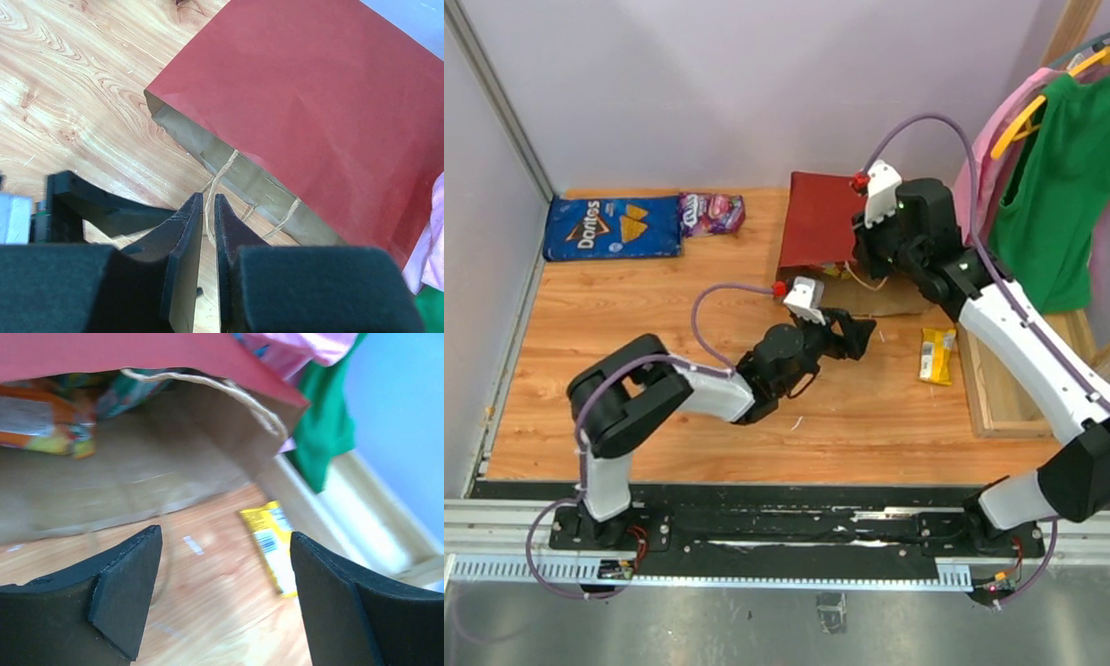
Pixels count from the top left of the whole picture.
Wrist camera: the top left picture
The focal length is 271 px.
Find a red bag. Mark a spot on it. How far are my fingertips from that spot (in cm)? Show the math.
Where the fingertips would meet: pixel (208, 200), depth: about 14.9 cm
Red bag: pixel (311, 104), depth: about 28.5 cm
Ahead = object depth - fingertip depth = 28.5 - 14.9 = 13.6 cm
Right of the fingertips: about 10.4 cm
Down from the fingertips: about -8.3 cm
Straight-line distance = sqrt(ahead^2 + right^2 + down^2) = sqrt(13.6^2 + 10.4^2 + (-8.3)^2) = 19.0 cm
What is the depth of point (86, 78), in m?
0.425
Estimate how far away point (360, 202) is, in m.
0.255
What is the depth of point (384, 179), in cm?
26.2
